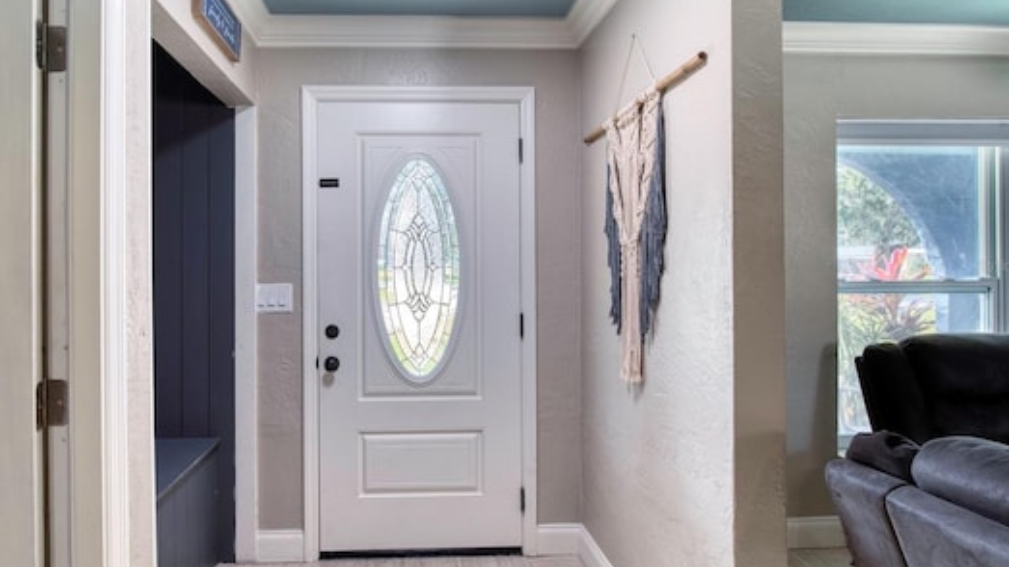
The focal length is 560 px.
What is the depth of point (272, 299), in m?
2.52
